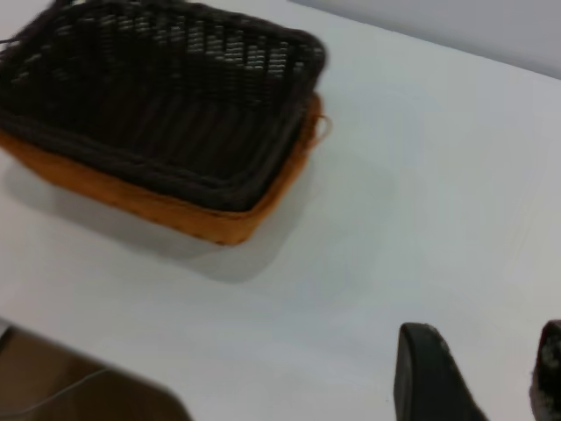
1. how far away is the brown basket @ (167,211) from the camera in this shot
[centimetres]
49.4 centimetres
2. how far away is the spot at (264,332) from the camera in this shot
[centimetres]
48.4 centimetres
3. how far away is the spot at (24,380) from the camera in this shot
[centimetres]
114.4 centimetres
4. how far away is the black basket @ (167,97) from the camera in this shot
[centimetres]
62.1 centimetres
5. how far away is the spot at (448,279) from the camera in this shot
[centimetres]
52.1 centimetres
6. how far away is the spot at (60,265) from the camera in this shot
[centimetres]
51.2 centimetres
